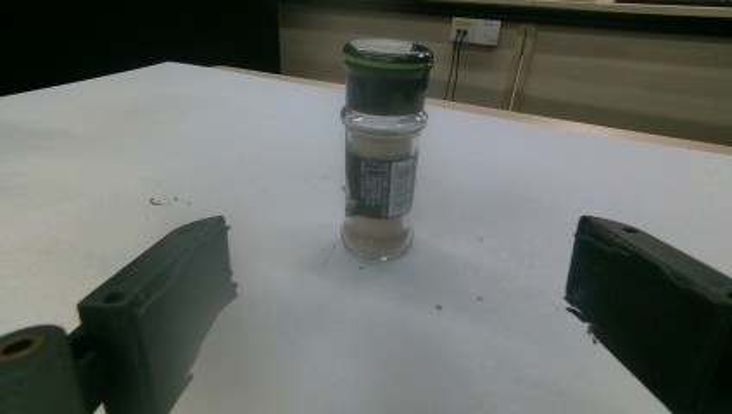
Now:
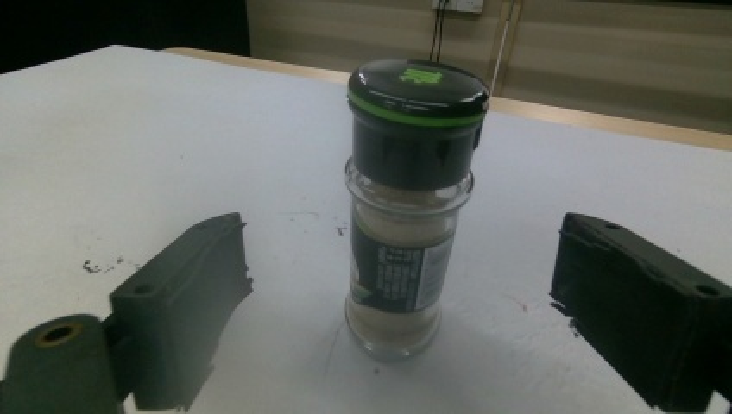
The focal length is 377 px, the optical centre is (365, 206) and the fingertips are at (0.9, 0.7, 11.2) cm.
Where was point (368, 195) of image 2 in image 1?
[355, 123]
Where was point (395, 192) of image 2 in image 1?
[373, 119]
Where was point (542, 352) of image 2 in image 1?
[489, 265]
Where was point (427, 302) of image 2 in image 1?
[398, 211]
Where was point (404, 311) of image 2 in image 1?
[381, 217]
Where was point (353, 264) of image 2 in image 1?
[346, 189]
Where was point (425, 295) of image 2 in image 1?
[396, 205]
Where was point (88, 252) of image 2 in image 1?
[153, 193]
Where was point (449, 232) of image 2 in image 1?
[412, 152]
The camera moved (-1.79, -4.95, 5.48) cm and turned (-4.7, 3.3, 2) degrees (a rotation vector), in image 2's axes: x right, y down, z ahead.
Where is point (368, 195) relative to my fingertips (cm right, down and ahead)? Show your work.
Same point in image 1: (355, 123)
Lens distortion: small
With the camera's turn undone = (355, 123) rotated by (4.7, -3.3, -2) degrees = (329, 90)
Disparity in y = 90 - 195 = -105 px
Pixels from centre = 90 - 206 = -116 px
Depth = (focal length * move down - pixels from centre * move ahead) / disparity = (377 * (-4.95) - (-116) * 5.48) / (-105) = (-1866.15 - (-635.68)) / (-105) = -1230.47 / (-105) = 11.7 cm
Right of the camera = (x - centre x) * depth / focal length = (368 - 365) * 11.7 / 377 = 0.1 cm
Down from the camera = (y - centre y) * depth / focal length = (195 - 206) * 11.7 / 377 = -0.3 cm
From the fingertips = (right, down, depth) - fingertips = (0.1, -0.3, 11.7) - (0.9, 0.7, 11.2) = (-0.8, -1.0, 0.5) cm
Between the fingers? maybe
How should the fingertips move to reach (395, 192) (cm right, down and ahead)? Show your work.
Same point in image 1: (373, 119)
Lens distortion: small
With the camera's turn undone = (373, 119) rotated by (4.7, -3.3, -2) degrees = (348, 86)
Disparity in y = 86 - 192 = -106 px
Pixels from centre = 86 - 206 = -120 px
Depth = (focal length * move down - pixels from centre * move ahead) / disparity = (377 * (-4.95) - (-120) * 5.48) / (-106) = (-1866.15 - (-657.6)) / (-106) = -1208.55 / (-106) = 11.4 cm
Right of the camera = (x - centre x) * depth / focal length = (395 - 365) * 11.4 / 377 = 0.9 cm
Down from the camera = (y - centre y) * depth / focal length = (192 - 206) * 11.4 / 377 = -0.4 cm
From the fingertips = (right, down, depth) - fingertips = (0.9, -0.4, 11.4) - (0.9, 0.7, 11.2) = (0.0, -1.1, 0.2) cm
Between the fingers? yes
